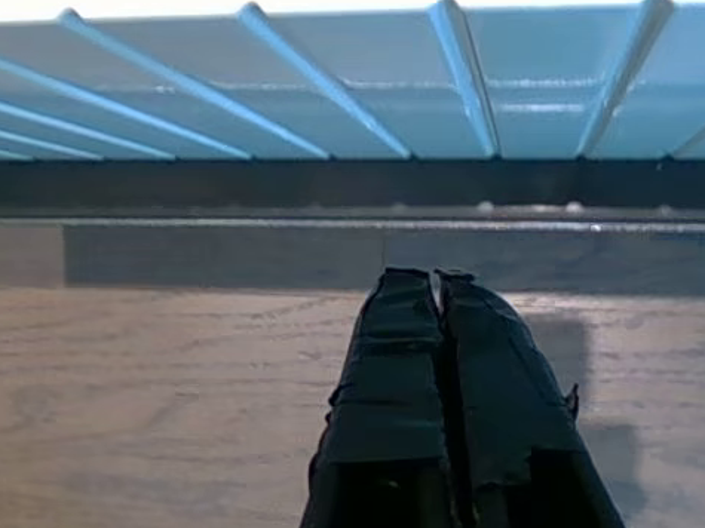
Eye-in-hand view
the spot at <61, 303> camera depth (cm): 57.0
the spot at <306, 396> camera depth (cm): 54.5
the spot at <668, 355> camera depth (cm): 50.8
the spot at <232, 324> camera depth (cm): 55.1
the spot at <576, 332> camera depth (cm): 51.6
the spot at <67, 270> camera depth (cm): 56.9
